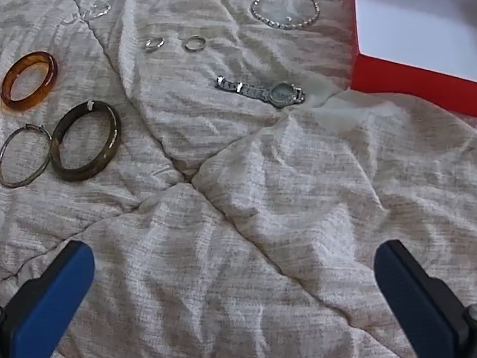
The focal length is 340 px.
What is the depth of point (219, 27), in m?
0.313
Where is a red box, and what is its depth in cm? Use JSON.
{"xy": [436, 37], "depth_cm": 29.5}
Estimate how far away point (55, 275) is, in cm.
7.8
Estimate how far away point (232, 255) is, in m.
0.180
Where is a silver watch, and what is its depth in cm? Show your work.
Position in the image: (280, 96)
Edge pixels: (219, 89), (304, 97)
Apparent size = √((304 - 219)² + (97 - 89)²) = 85 px
True size ≈ 6.9 cm
Depth = focal length × true size / apparent size = 340 × 6.9 / 85 = 27.6 cm
